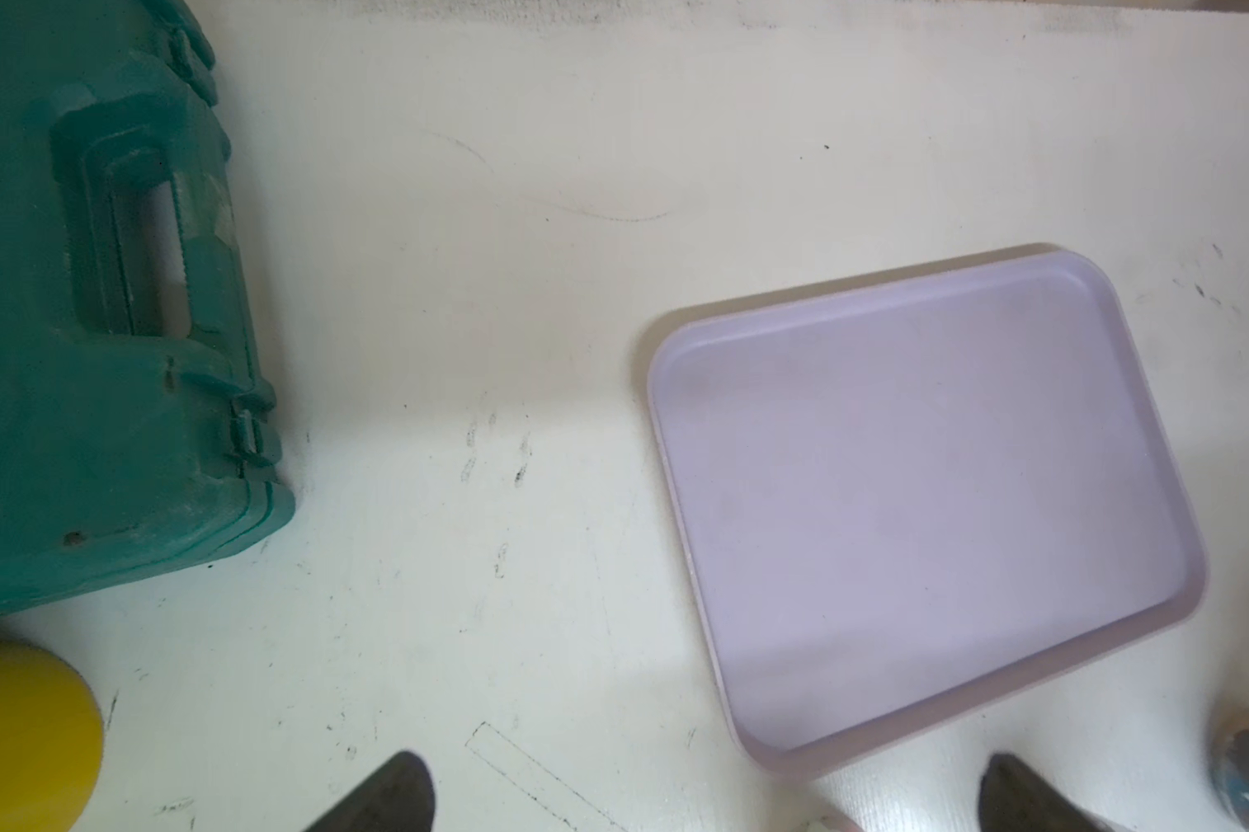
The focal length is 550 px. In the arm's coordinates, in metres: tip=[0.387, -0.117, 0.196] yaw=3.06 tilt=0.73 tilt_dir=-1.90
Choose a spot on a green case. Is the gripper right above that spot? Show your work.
Green case: at (96, 439)
Going straight down, the gripper lands at: (625, 673)
Offset right in the picture ≈ -0.193 m
Offset up in the picture ≈ 0.083 m
Picture right, in the arm's axes = (cos(yaw), sin(yaw)) = (cos(3.06), sin(3.06)) = (-0.997, 0.082)
Picture up, in the arm's axes = (-sin(yaw), cos(yaw)) = (-0.082, -0.997)
Move = offset right × picture right + offset up × picture up = -0.193 × (-0.997, 0.082) + 0.083 × (-0.082, -0.997) = (0.186, -0.099) m
Target = tip + move = (0.387, -0.117) + (0.186, -0.099) = (0.573, -0.216) m
Distance to move = √(0.186² + (-0.099)²) = 0.211 m
Lined up (within 0.02 m)? 0.211 ≥ 0.02, so no
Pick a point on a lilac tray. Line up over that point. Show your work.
Lilac tray: at (937, 528)
Going straight down, the gripper lands at: (625, 673)
Offset right in the picture ≈ 0.171 m
Offset up in the picture ≈ 0.070 m
Picture right, in the arm's axes = (cos(yaw), sin(yaw)) = (cos(3.06), sin(3.06)) = (-0.997, 0.082)
Picture up, in the arm's axes = (-sin(yaw), cos(yaw)) = (-0.082, -0.997)
Move = offset right × picture right + offset up × picture up = 0.171 × (-0.997, 0.082) + 0.070 × (-0.082, -0.997) = (-0.176, -0.056) m
Target = tip + move = (0.387, -0.117) + (-0.176, -0.056) = (0.211, -0.173) m
Distance to move = √((-0.176)² + (-0.056)²) = 0.185 m
Lined up to begin with (within 0.02 m)? 0.185 ≥ 0.02, so no
